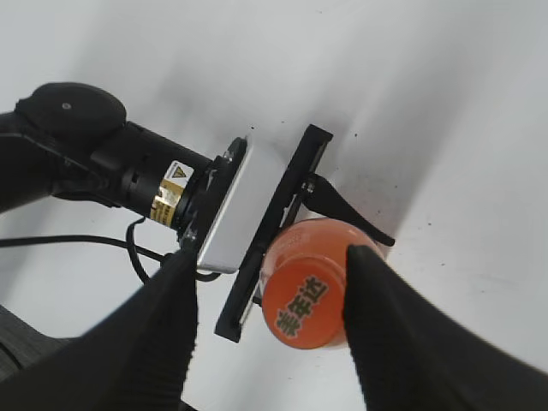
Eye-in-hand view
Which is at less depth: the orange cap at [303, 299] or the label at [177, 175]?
The orange cap, it seems.
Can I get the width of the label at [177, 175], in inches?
Best guess: 0.6 inches.
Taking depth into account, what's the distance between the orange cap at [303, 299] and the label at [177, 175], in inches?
6.1 inches or so.
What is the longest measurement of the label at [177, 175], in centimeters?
Approximately 4.1 centimeters.
